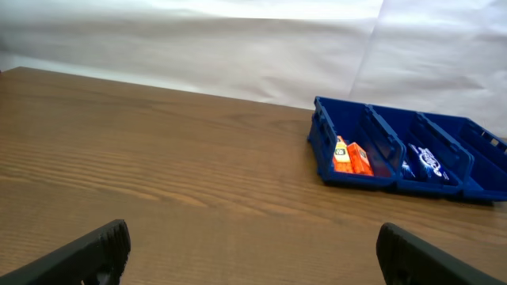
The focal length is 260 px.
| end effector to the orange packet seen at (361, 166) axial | 27.0 cm |
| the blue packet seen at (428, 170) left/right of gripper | right |
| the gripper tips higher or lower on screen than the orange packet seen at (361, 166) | lower |
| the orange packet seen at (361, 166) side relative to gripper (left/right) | right |
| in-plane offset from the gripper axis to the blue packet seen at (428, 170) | 24.7 cm to the right, 12.7 cm down |
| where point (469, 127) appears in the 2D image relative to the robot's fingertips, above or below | above |
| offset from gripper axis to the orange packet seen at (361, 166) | 15.4 cm to the right, 13.0 cm down |
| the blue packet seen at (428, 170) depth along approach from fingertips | 26.0 cm |
